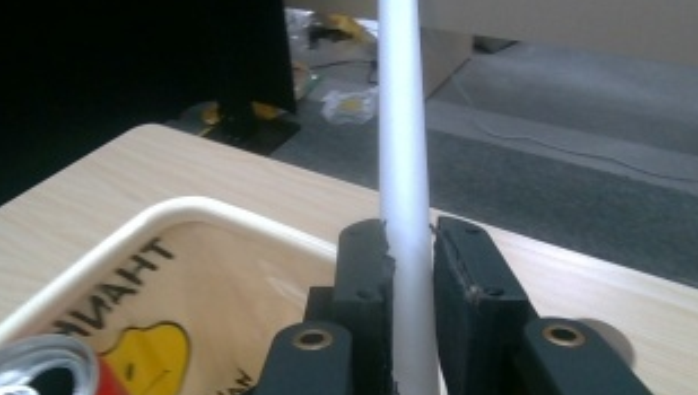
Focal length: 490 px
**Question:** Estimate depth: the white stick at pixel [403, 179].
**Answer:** In this image, the depth of the white stick at pixel [403, 179] is roughly 11 centimetres.

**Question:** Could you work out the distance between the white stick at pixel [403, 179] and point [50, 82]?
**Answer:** The white stick at pixel [403, 179] and point [50, 82] sit about 127 centimetres from each other.

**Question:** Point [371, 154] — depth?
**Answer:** Seen from the camera, point [371, 154] lies at a depth of 161 centimetres.

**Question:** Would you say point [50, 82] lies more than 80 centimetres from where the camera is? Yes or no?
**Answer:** yes

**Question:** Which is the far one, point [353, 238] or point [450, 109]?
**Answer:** Of point [353, 238] and point [450, 109], the one farther from the camera is point [450, 109].

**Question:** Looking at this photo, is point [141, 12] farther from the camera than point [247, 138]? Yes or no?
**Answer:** no

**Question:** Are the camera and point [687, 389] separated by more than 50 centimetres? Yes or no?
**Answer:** no

